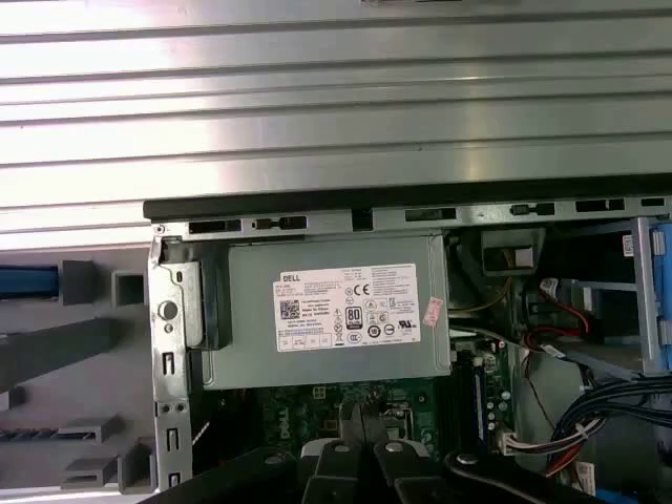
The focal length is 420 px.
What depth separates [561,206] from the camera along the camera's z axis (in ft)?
0.716

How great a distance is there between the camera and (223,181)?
0.381 meters

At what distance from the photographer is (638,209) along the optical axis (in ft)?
0.722

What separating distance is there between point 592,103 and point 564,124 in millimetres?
34

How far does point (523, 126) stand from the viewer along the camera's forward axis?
38.7 centimetres

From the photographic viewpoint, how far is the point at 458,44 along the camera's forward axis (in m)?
0.388

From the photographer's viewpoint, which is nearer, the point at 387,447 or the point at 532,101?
the point at 387,447

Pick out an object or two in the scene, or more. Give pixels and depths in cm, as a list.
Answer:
- box (253, 316): 22.2 cm
- green board (306, 403): 36.0 cm

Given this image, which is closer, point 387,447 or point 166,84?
point 387,447

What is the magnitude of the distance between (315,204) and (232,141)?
0.206 metres

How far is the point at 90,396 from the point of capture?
0.367 m

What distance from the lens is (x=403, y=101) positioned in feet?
1.268

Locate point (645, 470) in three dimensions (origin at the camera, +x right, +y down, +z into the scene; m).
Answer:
(0.271, 0.186, 0.359)

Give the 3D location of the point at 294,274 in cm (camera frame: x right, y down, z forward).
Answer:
(-2.1, 0.9, 22.3)

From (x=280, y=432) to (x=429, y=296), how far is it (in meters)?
0.212

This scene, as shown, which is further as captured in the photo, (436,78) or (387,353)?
(436,78)

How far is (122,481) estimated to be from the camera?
32.8 centimetres

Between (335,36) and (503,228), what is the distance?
26.5cm
